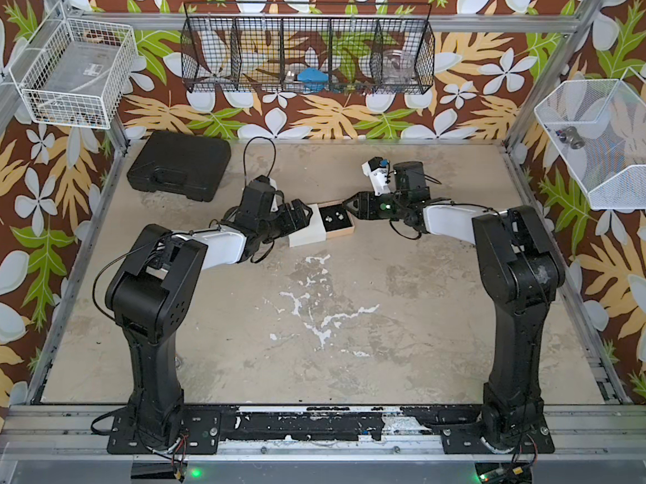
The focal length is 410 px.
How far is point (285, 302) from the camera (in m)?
0.922
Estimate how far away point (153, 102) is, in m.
1.155
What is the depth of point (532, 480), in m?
0.714
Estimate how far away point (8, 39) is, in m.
0.774
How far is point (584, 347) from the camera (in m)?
0.878
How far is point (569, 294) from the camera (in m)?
0.972
